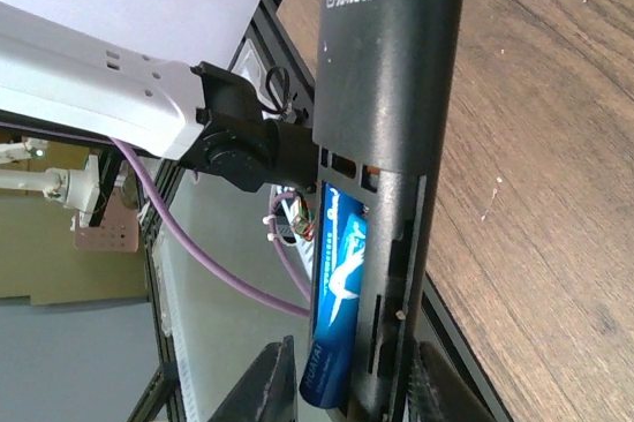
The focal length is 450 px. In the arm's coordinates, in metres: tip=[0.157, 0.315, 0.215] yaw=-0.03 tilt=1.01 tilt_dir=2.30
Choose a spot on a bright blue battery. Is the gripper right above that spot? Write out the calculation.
Bright blue battery: pixel (334, 310)
Going straight down, the gripper lands at: (370, 368)
Gap right in the image ~ 0.002 m
Gap up in the image ~ 0.012 m
Image right, in the arm's axes = (cos(yaw), sin(yaw)) = (cos(-0.03), sin(-0.03)) = (1.000, -0.030)
Image up, in the arm's axes = (-sin(yaw), cos(yaw)) = (0.030, 1.000)
Move = gap right * image right + gap up * image up = 0.002 * (1.000, -0.030) + 0.012 * (0.030, 1.000) = (0.002, 0.012) m
Target = tip + move = (0.157, 0.315) + (0.002, 0.012) = (0.159, 0.327) m
Distance to move = sqrt(0.002**2 + 0.012**2) = 0.012 m
Lined up (within 0.02 m)? 0.012 < 0.02, so yes
